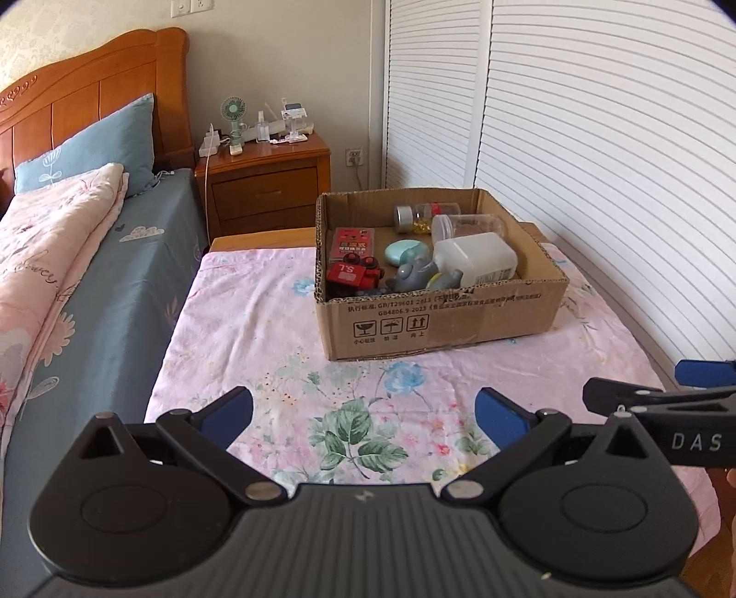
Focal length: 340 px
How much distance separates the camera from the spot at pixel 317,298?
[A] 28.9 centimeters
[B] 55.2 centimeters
A
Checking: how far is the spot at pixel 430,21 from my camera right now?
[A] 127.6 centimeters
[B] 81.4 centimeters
B
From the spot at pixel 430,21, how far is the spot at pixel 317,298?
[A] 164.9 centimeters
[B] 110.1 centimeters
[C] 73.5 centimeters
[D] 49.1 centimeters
B
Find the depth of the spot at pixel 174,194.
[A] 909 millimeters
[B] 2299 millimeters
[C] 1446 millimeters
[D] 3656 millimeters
A
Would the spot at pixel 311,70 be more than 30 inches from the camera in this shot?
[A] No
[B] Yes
B
